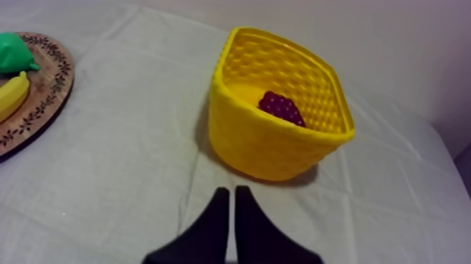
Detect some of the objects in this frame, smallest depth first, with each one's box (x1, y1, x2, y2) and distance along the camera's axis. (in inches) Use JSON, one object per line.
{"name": "yellow toy banana", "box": [0, 72, 29, 123], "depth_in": 10.0}
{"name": "yellow basket", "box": [209, 27, 355, 181], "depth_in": 11.1}
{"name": "brown wooden plate", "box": [0, 32, 74, 162], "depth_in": 12.0}
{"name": "purple toy grapes", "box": [259, 91, 306, 127], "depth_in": 15.2}

